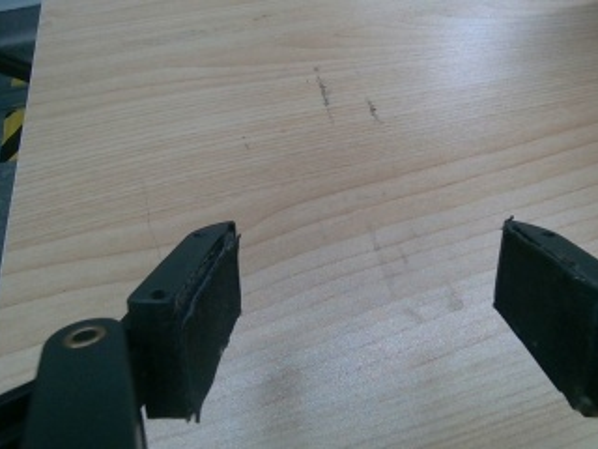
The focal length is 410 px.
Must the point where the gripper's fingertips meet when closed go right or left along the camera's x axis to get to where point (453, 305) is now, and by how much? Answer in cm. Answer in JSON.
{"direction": "right", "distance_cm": 3.9}

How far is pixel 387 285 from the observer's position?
0.497 ft

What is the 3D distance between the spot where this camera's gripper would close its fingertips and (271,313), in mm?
53

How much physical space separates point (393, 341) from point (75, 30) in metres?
0.253

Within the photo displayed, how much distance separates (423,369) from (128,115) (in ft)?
0.596

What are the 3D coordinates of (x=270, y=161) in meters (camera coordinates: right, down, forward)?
(-0.013, -0.029, 0.188)

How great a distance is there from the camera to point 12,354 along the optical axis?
0.496 ft

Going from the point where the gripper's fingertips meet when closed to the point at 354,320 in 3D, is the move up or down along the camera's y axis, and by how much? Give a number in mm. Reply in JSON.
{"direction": "down", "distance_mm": 27}

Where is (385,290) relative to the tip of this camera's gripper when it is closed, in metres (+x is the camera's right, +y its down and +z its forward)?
(0.015, 0.017, 0.038)

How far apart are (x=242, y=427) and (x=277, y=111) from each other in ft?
0.464

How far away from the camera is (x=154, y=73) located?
0.740 ft

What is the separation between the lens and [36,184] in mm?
191

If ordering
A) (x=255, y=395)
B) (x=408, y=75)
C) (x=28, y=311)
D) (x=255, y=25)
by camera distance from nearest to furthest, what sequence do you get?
(x=255, y=395)
(x=28, y=311)
(x=408, y=75)
(x=255, y=25)

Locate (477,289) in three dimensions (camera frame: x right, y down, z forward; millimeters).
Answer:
(67, 24, 147)

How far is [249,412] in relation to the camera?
0.134m

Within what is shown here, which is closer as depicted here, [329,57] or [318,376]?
[318,376]

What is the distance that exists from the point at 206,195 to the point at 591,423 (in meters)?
0.163

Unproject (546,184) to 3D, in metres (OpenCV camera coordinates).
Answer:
(0.107, -0.017, 0.168)

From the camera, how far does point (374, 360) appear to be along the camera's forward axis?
13.8 cm

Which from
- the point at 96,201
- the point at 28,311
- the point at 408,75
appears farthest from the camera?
the point at 408,75

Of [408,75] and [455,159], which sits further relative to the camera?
[408,75]

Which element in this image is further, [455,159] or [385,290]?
[455,159]

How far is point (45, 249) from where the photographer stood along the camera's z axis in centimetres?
17.3

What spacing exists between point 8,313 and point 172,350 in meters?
0.123

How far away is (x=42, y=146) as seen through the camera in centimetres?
20.3

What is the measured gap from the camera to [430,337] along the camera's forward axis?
0.459ft

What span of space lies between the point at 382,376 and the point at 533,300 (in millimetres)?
67
